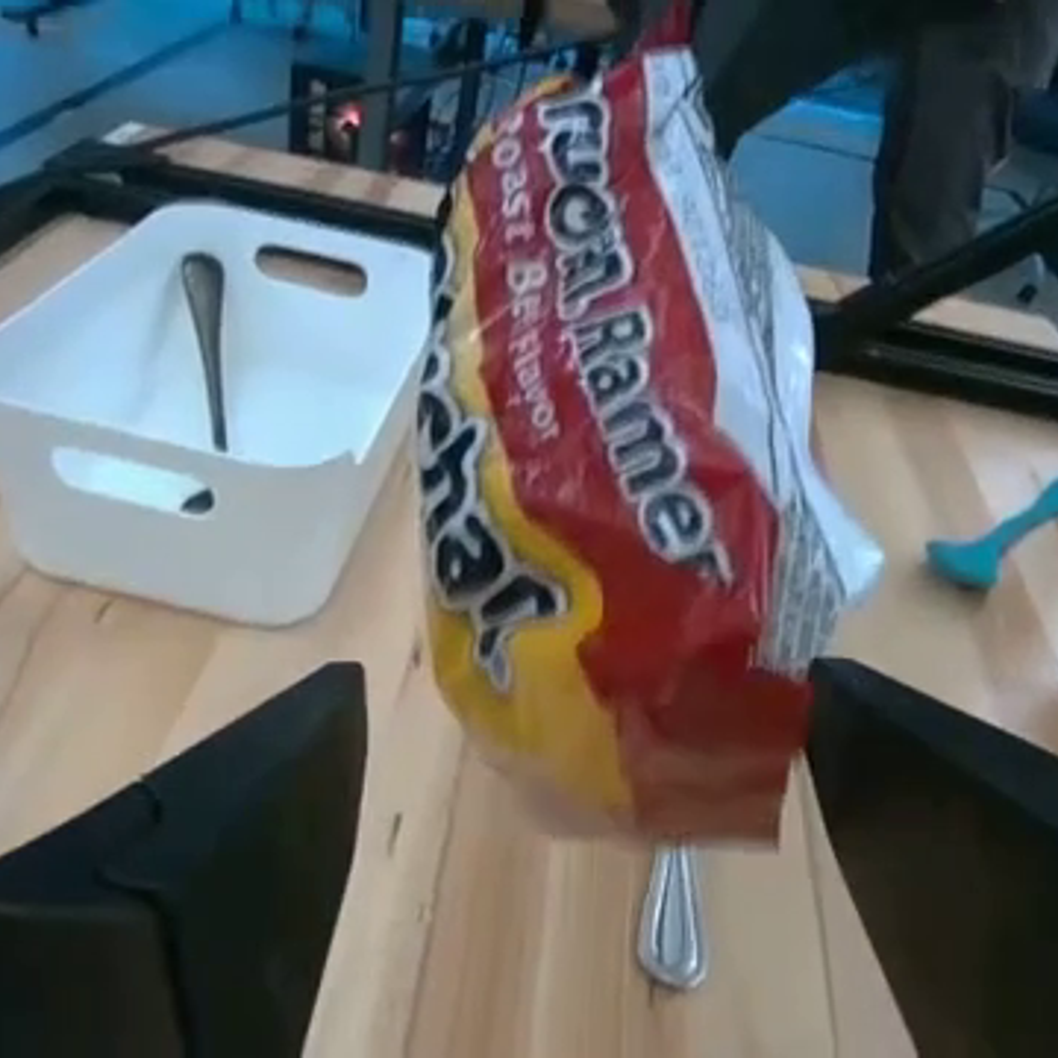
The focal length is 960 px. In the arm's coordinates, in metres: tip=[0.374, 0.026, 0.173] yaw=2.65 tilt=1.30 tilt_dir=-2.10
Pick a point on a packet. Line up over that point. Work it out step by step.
Packet: pixel (624, 445)
Where the gripper would land: (602, 704)
Offset right in the picture ≈ -0.002 m
Offset up in the picture ≈ 0.012 m
Picture right, in the arm's axes = (cos(yaw), sin(yaw)) = (cos(2.65), sin(2.65)) = (-0.882, 0.472)
Picture up, in the arm's axes = (-sin(yaw), cos(yaw)) = (-0.472, -0.882)
Move = offset right × picture right + offset up × picture up = -0.002 × (-0.882, 0.472) + 0.012 × (-0.472, -0.882) = (-0.004, -0.012) m
Goal = tip + move = (0.374, 0.026) + (-0.004, -0.012) = (0.370, 0.014) m
Distance to move = √((-0.004)² + (-0.012)²) = 0.013 m
Lined up before moving (within 0.02 m)? 0.013 < 0.02, so yes
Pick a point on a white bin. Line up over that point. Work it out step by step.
White bin: pixel (204, 412)
Where the gripper would land: (602, 704)
Offset right in the picture ≈ -0.138 m
Offset up in the picture ≈ 0.325 m
Picture right, in the arm's axes = (cos(yaw), sin(yaw)) = (cos(2.65), sin(2.65)) = (-0.882, 0.472)
Picture up, in the arm's axes = (-sin(yaw), cos(yaw)) = (-0.472, -0.882)
Move = offset right × picture right + offset up × picture up = -0.138 × (-0.882, 0.472) + 0.325 × (-0.472, -0.882) = (-0.032, -0.352) m
Goal = tip + move = (0.374, 0.026) + (-0.032, -0.352) = (0.342, -0.326) m
Distance to move = √((-0.032)² + (-0.352)²) = 0.353 m
Lined up before moving (within 0.02 m)? 0.353 ≥ 0.02, so no
